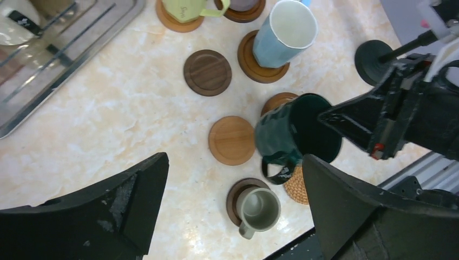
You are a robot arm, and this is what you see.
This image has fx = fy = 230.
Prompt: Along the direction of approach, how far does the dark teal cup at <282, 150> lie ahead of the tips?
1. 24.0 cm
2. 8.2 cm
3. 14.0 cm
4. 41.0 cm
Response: 2

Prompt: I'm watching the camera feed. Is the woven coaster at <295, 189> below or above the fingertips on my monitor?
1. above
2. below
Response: 2

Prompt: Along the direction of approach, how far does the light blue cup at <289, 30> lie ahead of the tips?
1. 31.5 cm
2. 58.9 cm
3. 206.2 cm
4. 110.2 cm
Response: 1

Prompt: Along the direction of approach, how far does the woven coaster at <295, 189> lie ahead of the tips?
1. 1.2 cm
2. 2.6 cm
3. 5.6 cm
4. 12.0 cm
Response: 4

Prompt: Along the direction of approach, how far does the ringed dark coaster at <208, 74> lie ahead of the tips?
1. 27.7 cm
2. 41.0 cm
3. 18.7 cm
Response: 1

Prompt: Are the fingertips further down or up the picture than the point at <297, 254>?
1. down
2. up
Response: 2

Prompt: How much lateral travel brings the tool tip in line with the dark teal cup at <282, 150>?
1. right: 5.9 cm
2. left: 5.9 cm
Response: 1

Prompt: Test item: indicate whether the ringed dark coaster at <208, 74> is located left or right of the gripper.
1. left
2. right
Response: 1

